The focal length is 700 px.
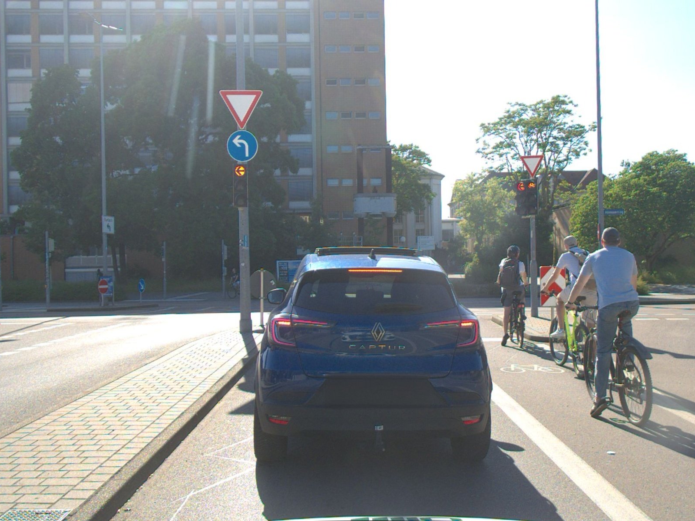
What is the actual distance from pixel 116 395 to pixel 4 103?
81673mm

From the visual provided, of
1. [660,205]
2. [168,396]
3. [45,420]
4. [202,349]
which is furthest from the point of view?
[660,205]

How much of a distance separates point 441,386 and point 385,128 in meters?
76.5

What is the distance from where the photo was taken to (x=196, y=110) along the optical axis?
57.6 metres

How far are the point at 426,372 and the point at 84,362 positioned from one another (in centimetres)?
782

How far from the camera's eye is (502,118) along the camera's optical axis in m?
67.1

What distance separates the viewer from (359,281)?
500 cm

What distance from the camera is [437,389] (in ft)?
15.7

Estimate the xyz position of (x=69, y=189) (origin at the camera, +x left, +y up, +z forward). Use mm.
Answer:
(19622, 4806, 50180)

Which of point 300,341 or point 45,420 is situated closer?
point 300,341

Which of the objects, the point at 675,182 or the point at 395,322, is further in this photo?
the point at 675,182

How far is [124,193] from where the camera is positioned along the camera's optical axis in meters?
48.6

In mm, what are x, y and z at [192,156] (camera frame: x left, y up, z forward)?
(10998, 7003, 50009)

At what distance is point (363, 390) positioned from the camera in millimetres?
4796

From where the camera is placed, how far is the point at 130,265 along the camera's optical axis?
6648 cm

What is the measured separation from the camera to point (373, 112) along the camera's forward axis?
262 feet

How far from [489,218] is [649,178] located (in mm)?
32342

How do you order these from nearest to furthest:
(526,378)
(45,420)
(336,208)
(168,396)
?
(45,420), (168,396), (526,378), (336,208)

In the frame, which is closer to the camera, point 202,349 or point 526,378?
point 526,378

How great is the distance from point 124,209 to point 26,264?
23.9 m

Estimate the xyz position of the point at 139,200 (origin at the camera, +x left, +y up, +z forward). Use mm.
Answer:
(14379, 3973, 49046)

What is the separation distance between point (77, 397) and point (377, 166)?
72875 millimetres

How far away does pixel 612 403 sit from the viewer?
731cm
